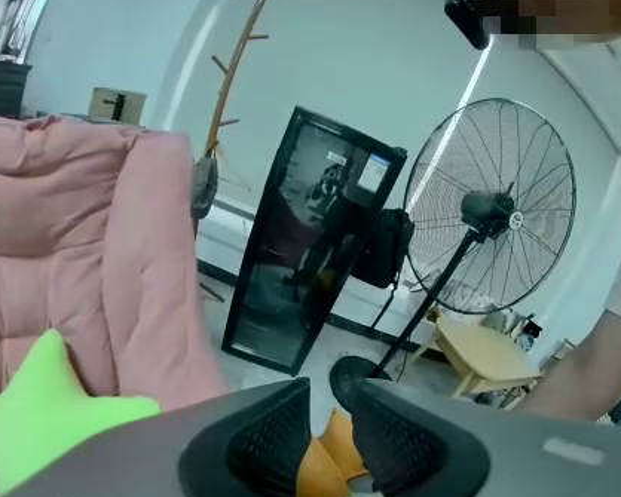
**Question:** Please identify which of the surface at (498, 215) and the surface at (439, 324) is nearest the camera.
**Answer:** surface at (498, 215)

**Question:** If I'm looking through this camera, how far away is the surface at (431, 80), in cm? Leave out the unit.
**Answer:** 112.9

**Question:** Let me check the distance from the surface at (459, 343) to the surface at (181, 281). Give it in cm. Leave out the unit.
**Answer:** 123.8

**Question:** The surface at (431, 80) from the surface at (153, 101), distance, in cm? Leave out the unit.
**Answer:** 170.2

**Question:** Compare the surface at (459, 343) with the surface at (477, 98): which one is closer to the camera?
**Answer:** surface at (459, 343)

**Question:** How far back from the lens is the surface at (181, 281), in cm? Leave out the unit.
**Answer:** 31.6

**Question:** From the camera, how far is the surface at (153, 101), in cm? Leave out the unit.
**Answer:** 112.7

